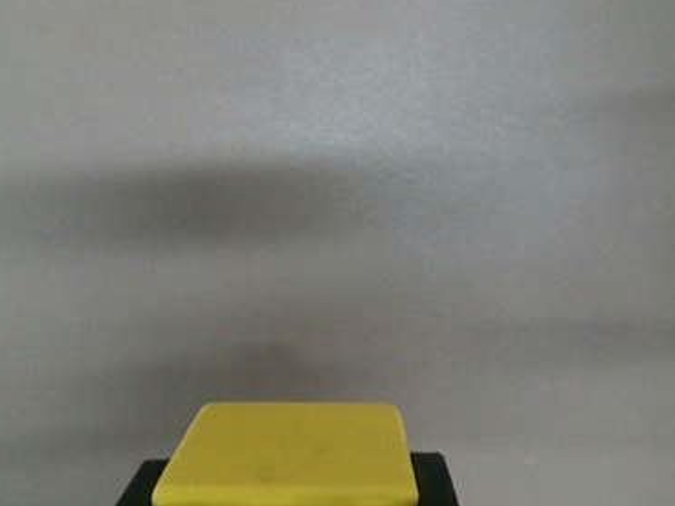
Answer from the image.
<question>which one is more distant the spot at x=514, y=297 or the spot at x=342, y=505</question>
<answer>spot at x=514, y=297</answer>
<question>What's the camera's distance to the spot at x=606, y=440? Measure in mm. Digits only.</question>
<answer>276</answer>
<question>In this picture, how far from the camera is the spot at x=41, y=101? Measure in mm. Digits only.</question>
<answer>258</answer>
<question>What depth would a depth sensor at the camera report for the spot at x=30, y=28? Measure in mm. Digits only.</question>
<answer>255</answer>
